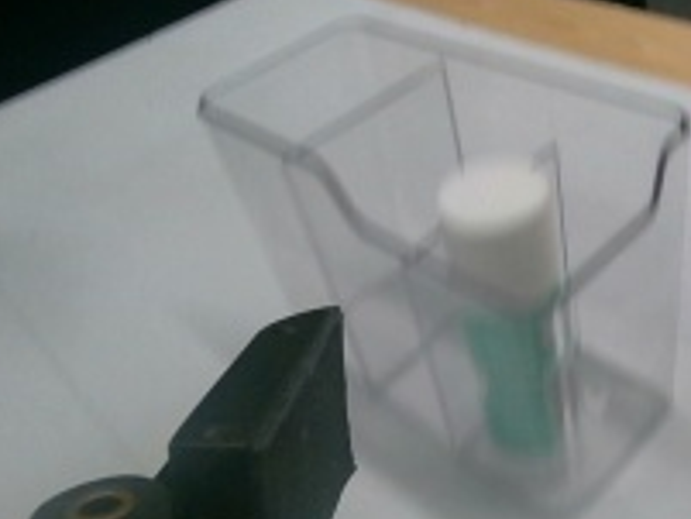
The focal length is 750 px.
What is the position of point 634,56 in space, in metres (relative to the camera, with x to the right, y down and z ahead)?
(0.172, -0.122, 0.432)

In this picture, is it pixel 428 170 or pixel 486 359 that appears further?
pixel 428 170

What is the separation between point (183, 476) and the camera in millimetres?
71

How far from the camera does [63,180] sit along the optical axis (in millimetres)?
438

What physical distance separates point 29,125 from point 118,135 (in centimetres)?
7.1

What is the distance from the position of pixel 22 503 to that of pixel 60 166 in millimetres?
232

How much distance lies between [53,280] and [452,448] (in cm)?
21.6

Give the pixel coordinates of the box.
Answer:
[448,252]

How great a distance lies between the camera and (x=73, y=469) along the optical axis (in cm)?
27.2

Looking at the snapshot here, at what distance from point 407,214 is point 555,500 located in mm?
102

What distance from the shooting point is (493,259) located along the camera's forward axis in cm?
19.1

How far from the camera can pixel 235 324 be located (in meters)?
0.309

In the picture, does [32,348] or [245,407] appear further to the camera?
[32,348]

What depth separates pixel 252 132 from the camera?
0.681 feet

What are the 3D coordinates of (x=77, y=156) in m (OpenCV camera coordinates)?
(-0.145, -0.056, 0.456)

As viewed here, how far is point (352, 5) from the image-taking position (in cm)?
54.1

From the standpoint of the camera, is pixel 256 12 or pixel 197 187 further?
pixel 256 12

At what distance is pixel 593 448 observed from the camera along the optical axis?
0.214 meters
